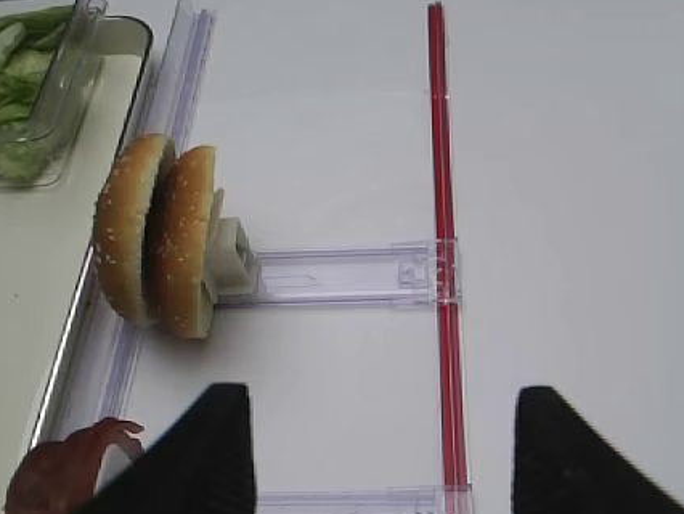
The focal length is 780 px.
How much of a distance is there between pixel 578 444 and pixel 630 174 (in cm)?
37.2

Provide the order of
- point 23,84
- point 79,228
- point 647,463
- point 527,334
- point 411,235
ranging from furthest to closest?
point 23,84, point 79,228, point 411,235, point 527,334, point 647,463

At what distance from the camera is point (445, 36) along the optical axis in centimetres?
52.2

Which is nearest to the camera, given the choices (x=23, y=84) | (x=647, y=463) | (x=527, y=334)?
(x=647, y=463)

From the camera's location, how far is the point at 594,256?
1.333ft

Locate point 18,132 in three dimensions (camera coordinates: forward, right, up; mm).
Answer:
(438, -176, 68)

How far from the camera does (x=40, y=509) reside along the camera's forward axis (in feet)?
0.991

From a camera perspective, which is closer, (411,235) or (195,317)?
(195,317)

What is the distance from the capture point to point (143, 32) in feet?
1.732

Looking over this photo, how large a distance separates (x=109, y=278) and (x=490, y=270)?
0.618 ft

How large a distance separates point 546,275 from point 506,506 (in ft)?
0.400

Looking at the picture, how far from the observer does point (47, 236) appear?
456 mm

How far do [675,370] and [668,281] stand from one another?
50 mm

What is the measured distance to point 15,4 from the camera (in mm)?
520

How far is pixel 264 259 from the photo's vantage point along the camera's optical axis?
430mm

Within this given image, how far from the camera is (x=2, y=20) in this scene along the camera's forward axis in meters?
0.519

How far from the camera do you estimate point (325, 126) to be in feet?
1.590

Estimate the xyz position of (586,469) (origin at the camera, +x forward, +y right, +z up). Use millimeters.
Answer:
(90, 28, -25)

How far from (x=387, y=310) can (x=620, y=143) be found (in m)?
0.175

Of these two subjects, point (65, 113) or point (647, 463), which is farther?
point (65, 113)

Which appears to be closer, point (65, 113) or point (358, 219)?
point (358, 219)

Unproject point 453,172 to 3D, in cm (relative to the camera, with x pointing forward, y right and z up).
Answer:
(45.1, 6.5, 4.9)

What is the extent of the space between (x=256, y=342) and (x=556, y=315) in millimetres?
152
